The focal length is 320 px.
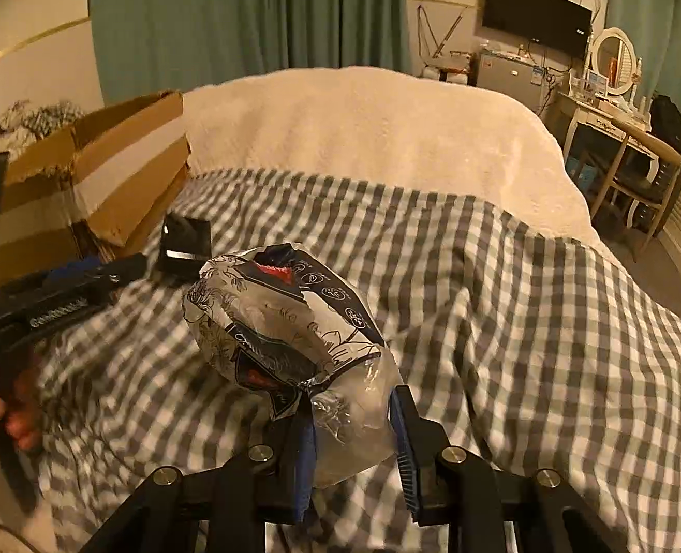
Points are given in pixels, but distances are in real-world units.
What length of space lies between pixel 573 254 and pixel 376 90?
1.468ft

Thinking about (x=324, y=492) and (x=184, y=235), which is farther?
(x=184, y=235)

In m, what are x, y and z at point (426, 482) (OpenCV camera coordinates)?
(0.021, 0.051, 0.065)

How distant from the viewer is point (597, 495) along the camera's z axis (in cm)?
8.8

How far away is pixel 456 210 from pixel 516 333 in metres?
0.117

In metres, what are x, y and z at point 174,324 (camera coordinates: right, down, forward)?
(-0.137, 0.036, 0.235)

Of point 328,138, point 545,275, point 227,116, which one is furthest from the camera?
point 227,116

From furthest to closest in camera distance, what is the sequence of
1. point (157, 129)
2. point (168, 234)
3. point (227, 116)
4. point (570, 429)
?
point (227, 116)
point (157, 129)
point (168, 234)
point (570, 429)

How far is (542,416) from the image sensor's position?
149mm

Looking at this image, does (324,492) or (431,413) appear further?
(431,413)

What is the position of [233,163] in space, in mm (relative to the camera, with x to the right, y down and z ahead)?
(-151, -162, 414)

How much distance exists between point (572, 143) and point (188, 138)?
2.069m

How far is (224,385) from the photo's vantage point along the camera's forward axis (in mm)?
195

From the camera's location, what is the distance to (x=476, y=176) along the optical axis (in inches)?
14.19

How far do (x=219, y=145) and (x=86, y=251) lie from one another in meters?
0.291

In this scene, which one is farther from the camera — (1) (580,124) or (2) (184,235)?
(1) (580,124)

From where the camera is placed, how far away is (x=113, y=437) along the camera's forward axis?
0.155 m

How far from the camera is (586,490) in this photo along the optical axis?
0.310 ft

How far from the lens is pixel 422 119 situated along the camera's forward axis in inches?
17.77

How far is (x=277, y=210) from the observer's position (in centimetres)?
32.2

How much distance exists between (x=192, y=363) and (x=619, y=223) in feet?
8.385

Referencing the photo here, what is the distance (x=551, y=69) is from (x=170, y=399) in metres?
2.555

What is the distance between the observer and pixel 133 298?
0.259 meters
